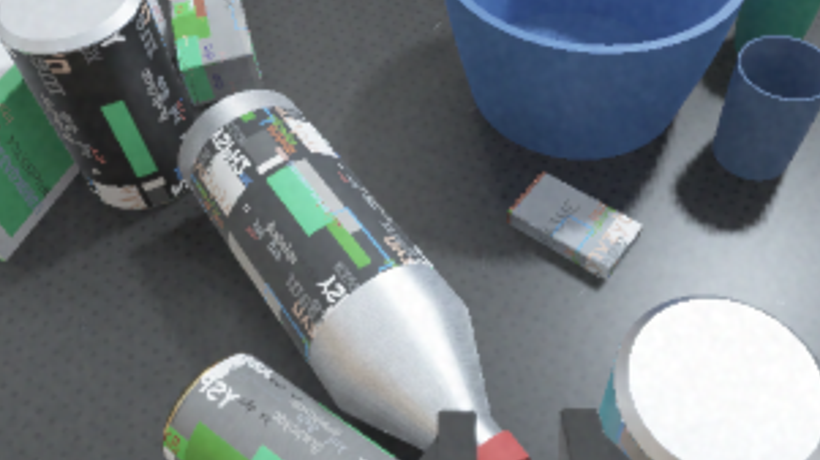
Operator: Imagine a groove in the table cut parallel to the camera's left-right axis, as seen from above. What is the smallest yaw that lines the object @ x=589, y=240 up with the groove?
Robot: 39°
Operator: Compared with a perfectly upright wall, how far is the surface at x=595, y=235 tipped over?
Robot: 90°
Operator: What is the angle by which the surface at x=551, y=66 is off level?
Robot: 84°
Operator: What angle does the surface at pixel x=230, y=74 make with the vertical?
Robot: 1°
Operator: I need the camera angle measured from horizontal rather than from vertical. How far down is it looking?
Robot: 55°
